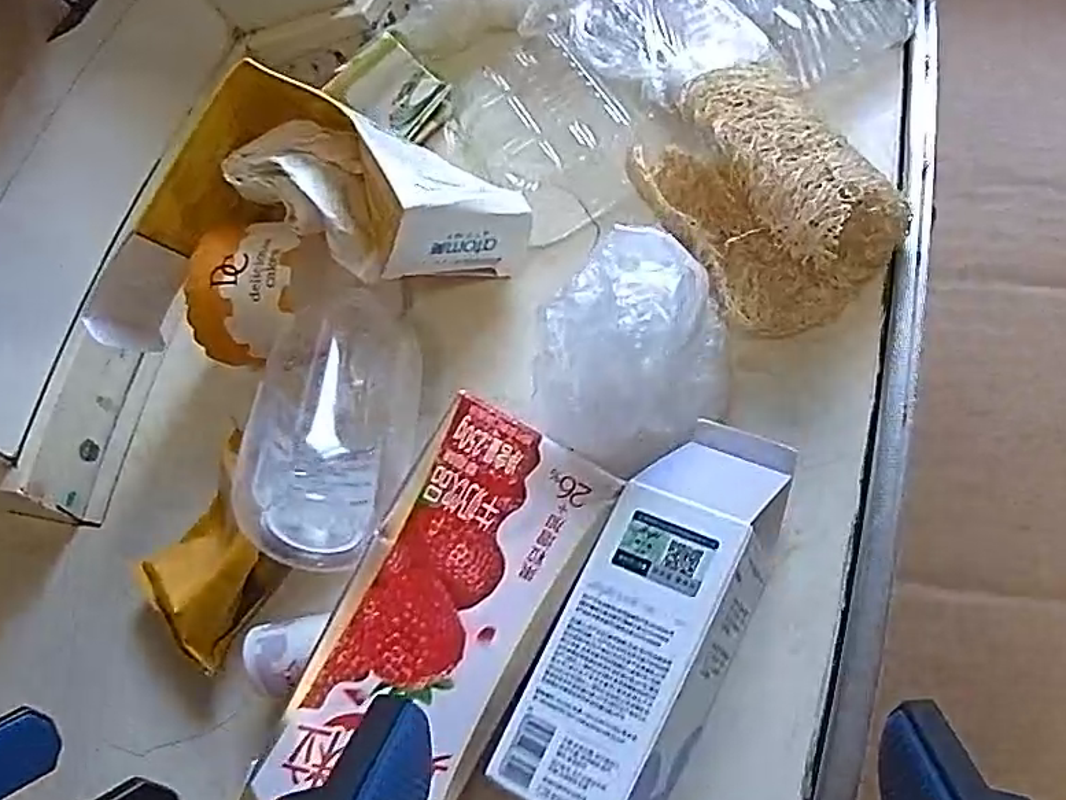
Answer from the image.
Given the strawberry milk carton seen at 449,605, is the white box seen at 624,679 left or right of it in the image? right
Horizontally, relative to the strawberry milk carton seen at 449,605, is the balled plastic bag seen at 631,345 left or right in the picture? right
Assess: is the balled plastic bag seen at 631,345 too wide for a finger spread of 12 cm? No
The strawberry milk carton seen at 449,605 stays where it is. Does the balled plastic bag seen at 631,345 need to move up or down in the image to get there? down
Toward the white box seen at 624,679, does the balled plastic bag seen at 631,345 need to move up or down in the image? down
